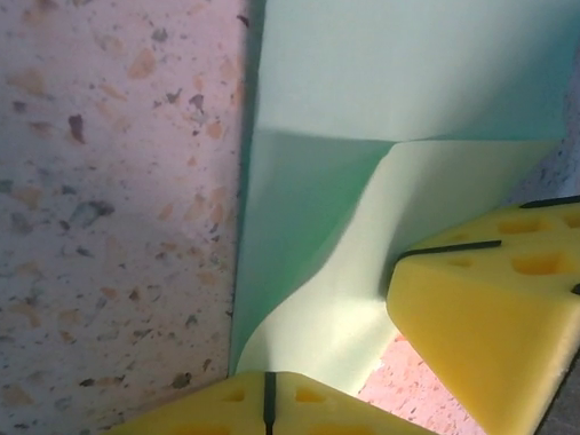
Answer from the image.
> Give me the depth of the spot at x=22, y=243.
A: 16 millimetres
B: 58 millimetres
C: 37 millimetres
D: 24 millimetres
B: 58 millimetres
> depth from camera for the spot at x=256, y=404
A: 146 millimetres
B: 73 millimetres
B: 73 millimetres
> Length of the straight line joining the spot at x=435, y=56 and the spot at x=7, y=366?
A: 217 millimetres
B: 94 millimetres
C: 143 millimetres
B: 94 millimetres
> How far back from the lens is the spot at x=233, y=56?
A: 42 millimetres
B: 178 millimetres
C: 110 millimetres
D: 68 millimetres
D: 68 millimetres
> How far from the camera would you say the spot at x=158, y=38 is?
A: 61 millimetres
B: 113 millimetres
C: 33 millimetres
A: 61 millimetres
